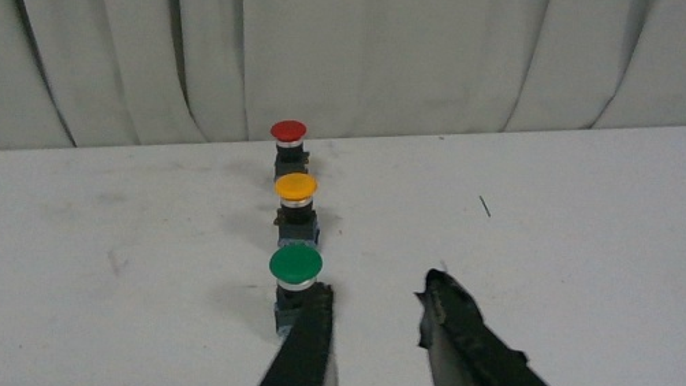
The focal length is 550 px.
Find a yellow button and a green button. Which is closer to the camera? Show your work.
Yellow button: at (297, 186), depth ≈ 47.8 cm
Green button: at (297, 264), depth ≈ 38.7 cm
Depths: 38.7 < 47.8
Closer to the camera: green button
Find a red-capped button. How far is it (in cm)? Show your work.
Location: (287, 132)
Edges: (271, 131), (305, 131)
Size in pixels = 305 - 271 = 34 px
Actual size ≈ 3.6 cm
Distance from the camera = focal length × actual size / size in pixels = 550 × 3.6 / 34 = 58.2 cm
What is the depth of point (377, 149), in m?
0.682
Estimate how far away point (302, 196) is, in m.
0.468
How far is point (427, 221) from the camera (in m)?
0.555
